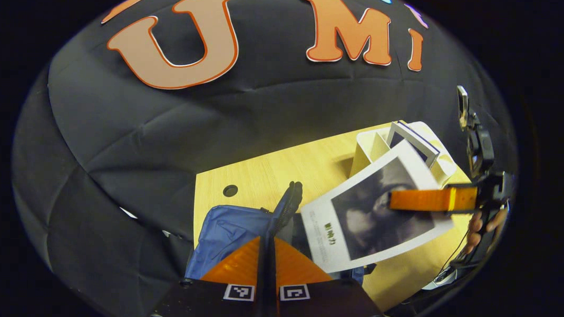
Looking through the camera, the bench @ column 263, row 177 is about 24.7 in away.
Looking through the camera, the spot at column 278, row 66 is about 15.7 in away.
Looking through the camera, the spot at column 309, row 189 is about 22.1 in away.
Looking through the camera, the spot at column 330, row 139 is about 29.4 in away.
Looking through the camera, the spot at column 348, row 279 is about 2.5 in away.
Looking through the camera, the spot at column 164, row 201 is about 22.9 in away.
